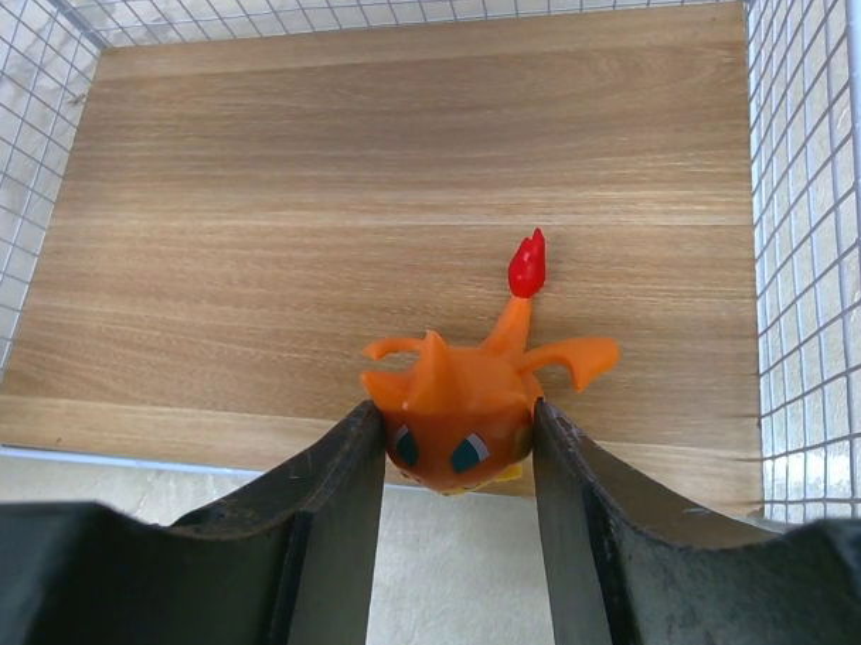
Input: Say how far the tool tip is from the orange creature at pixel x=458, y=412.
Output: 0.9in
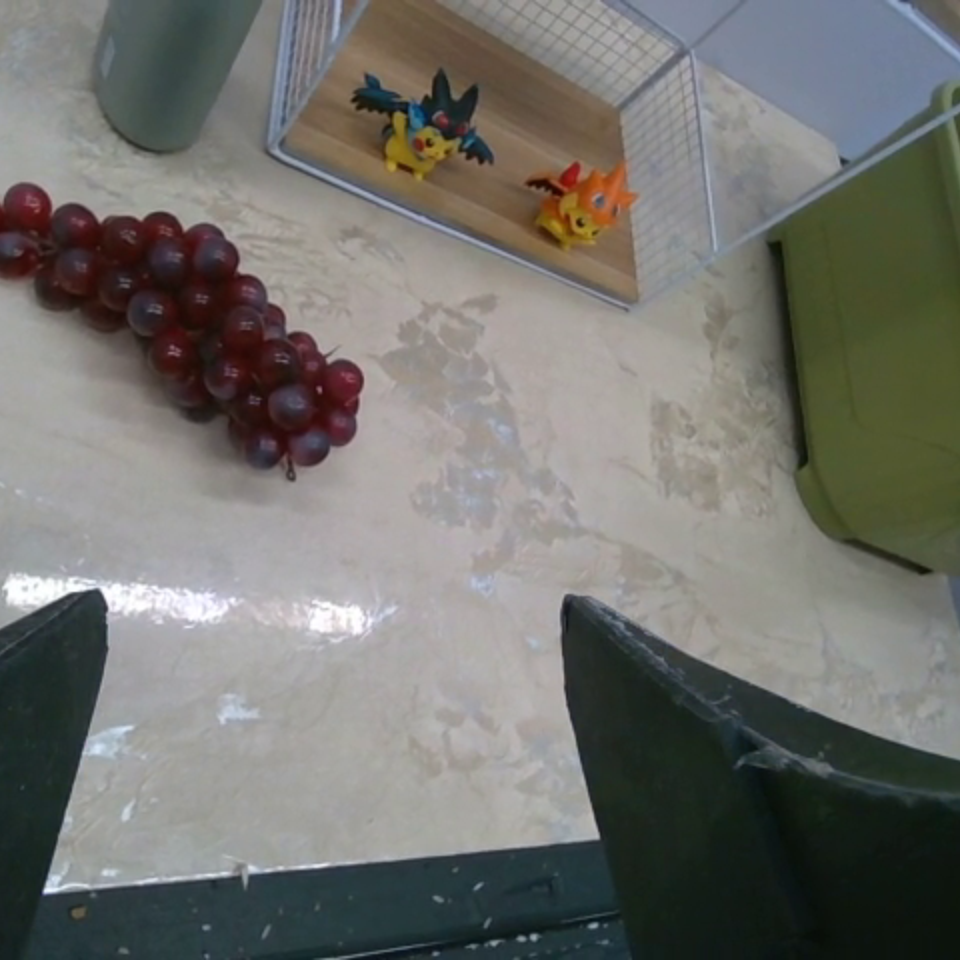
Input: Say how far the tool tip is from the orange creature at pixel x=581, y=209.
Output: 17.0in
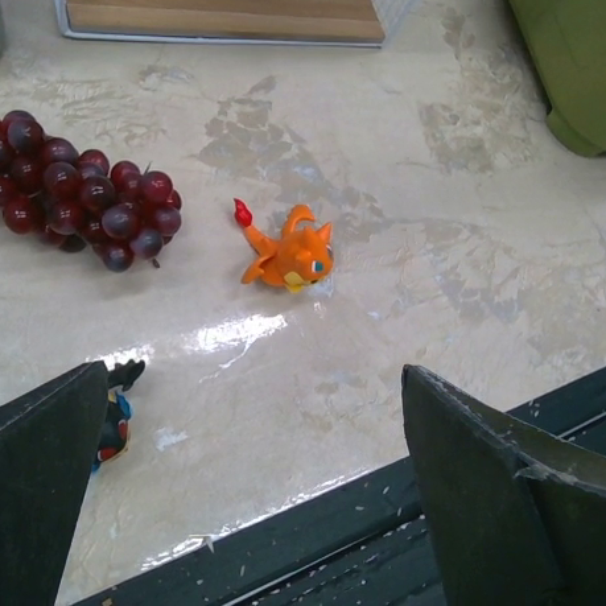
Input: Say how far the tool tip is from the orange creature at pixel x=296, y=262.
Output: 7.8in
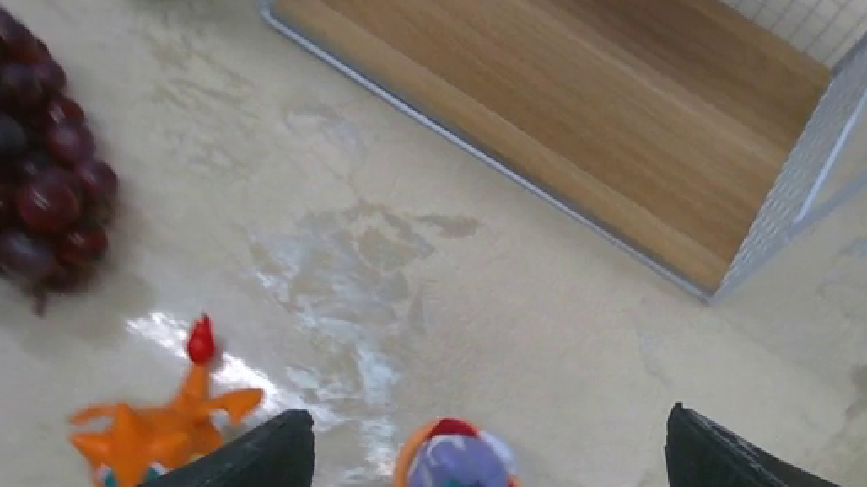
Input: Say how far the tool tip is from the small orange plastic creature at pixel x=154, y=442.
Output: 5.8in
